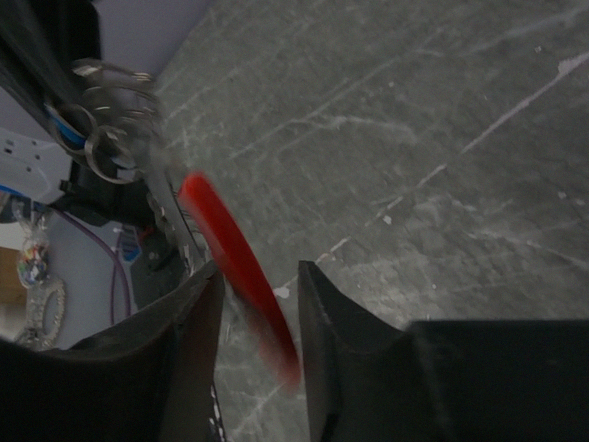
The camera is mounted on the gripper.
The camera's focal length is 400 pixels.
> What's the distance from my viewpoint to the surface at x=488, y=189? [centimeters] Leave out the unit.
29
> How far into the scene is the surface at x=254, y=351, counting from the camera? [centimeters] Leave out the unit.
40
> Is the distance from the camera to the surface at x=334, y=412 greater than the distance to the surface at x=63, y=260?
Nope
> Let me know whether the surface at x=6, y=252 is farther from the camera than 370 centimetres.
Nope
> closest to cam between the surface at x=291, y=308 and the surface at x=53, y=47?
surface at x=53, y=47
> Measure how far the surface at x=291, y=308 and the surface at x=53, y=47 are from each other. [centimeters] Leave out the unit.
29
